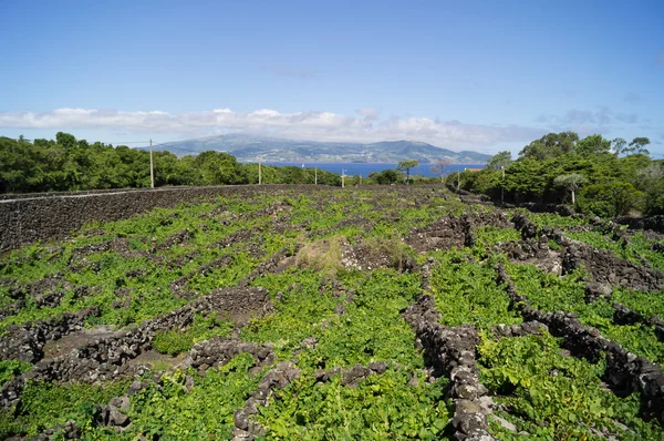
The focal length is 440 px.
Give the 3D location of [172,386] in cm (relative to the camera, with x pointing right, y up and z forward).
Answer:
(-432, -447, 1194)

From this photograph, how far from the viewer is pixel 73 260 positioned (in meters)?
23.9

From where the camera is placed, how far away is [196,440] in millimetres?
9297

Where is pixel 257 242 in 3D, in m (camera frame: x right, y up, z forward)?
(-4.86, -1.40, 28.78)

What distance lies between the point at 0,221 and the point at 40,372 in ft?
62.6

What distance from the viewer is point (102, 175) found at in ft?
163

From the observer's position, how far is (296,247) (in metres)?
26.8

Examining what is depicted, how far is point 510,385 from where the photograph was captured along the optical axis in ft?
31.9

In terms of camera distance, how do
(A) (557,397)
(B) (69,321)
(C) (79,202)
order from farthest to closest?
(C) (79,202), (B) (69,321), (A) (557,397)

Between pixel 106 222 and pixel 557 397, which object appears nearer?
pixel 557 397

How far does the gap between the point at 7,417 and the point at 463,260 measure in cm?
1823

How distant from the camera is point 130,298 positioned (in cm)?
1859

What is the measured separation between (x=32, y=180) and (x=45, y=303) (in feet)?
91.9

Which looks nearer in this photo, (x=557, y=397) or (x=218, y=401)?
(x=557, y=397)

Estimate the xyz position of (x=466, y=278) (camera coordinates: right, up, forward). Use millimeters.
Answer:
(5636, -2435, 18531)

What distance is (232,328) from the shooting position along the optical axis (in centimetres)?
1684

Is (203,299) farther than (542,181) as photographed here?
No

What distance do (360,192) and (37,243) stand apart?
132ft

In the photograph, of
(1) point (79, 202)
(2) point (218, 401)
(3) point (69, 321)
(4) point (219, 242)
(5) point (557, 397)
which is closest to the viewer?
(5) point (557, 397)

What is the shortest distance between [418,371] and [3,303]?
53.9 feet

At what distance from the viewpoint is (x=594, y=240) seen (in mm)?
22406

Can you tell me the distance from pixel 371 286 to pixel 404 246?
6.50m

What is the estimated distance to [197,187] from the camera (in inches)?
1938
